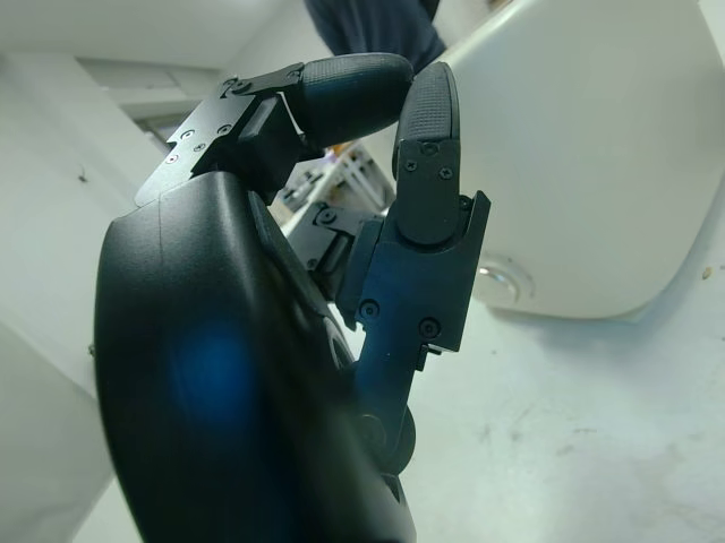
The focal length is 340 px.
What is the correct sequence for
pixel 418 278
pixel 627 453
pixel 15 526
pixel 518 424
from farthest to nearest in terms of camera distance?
pixel 15 526, pixel 518 424, pixel 627 453, pixel 418 278

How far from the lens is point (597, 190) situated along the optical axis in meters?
0.131

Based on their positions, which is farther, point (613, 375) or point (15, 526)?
point (15, 526)

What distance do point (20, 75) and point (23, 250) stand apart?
2.866ft

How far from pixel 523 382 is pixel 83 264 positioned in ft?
5.525

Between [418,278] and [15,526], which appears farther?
[15,526]

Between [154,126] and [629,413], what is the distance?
2.759 meters

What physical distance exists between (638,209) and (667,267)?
34 mm

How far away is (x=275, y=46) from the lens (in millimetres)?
2500

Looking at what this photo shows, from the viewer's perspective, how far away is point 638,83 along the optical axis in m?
0.126

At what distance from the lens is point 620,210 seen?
135mm

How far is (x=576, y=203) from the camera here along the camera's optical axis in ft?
0.434

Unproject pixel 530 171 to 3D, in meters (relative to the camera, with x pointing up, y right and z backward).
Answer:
(0.035, 0.068, -0.130)

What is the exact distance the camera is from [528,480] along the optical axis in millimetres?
140

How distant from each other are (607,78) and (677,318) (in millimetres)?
107

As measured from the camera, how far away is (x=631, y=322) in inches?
6.20

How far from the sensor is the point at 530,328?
7.62 inches

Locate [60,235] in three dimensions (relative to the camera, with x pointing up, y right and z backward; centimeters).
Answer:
(10.8, -117.6, -133.6)

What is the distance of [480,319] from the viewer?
0.228m

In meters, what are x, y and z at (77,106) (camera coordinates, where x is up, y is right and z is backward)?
(0.766, -1.357, -1.627)

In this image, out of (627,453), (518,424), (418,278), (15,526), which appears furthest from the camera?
(15,526)

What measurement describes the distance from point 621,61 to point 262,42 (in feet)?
9.837
